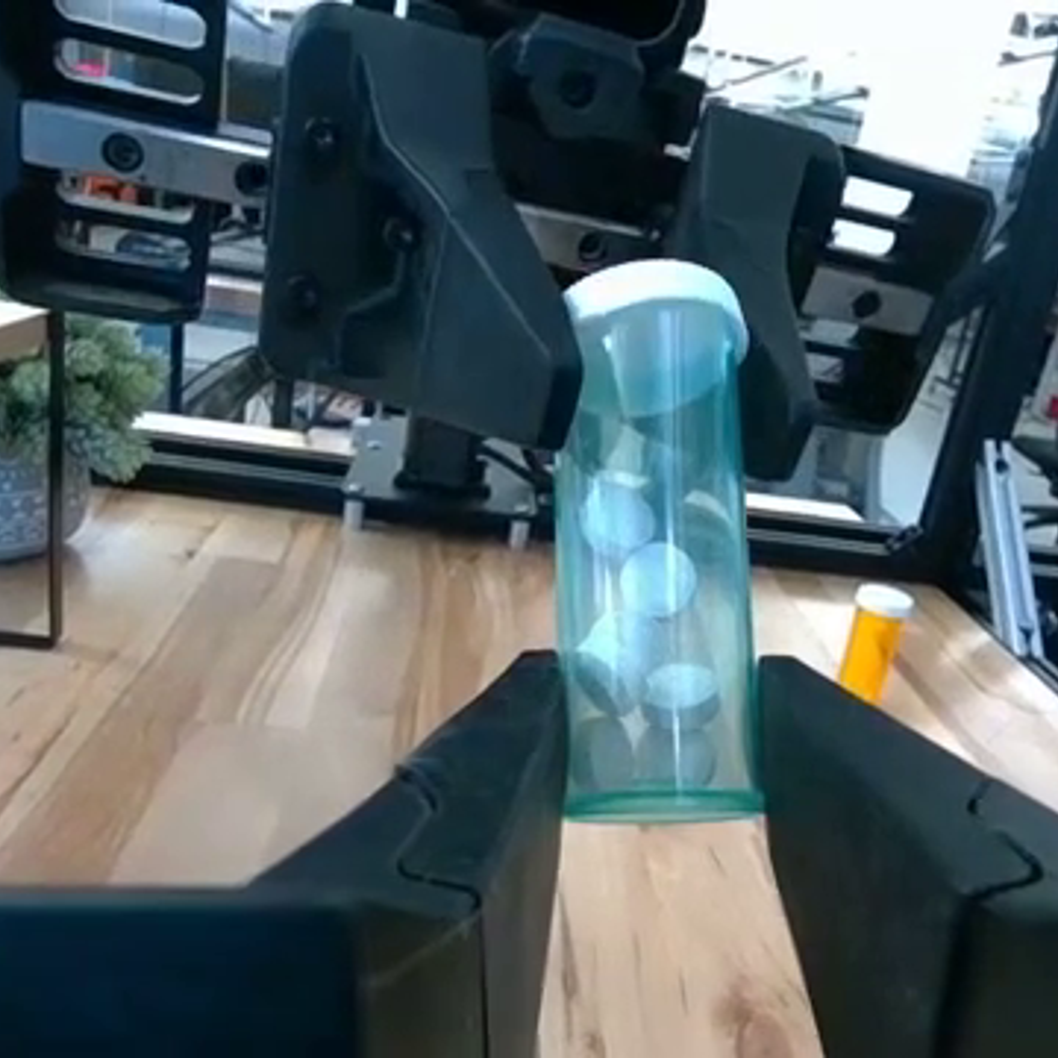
Operator: Which vertical line of a 3x3 composition grid lies closer to the white cap at [886, 601]: left or right?
Robot: Right
Operator: A crop window starts centred on the image; to move it farther from the white cap at [886, 601], should it slide right or left?
Robot: Left
Operator: Is the sign of range_to(the white cap at [886, 601]) minus range_to(the smooth teal cylinder at [650, 465]) positive or negative?
Robot: Positive
Operator: Does `assert z(the white cap at [886, 601]) <= z(the smooth teal cylinder at [650, 465])` pass, with z the distance along the camera's optical axis?
Robot: No
